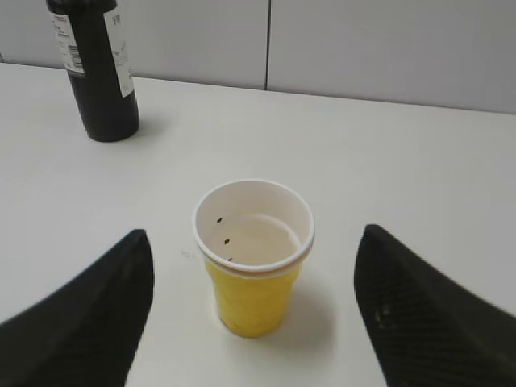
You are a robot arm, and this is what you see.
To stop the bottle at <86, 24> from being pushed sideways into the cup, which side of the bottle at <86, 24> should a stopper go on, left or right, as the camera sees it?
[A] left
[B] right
[B]
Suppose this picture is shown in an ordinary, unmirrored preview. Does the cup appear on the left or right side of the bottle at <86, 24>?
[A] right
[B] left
[A]
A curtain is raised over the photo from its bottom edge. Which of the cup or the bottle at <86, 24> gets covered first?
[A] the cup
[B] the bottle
[A]
